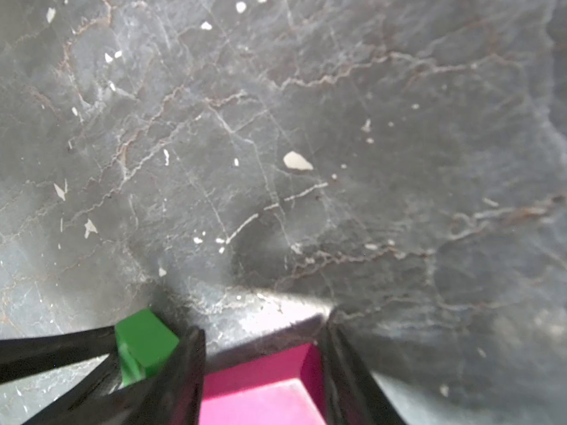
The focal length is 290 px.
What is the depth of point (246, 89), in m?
0.09
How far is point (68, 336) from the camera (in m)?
0.12
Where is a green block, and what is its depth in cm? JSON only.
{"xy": [148, 341], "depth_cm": 11.8}
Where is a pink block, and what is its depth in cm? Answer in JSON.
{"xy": [263, 395], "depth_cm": 9.3}
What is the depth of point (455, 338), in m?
0.08
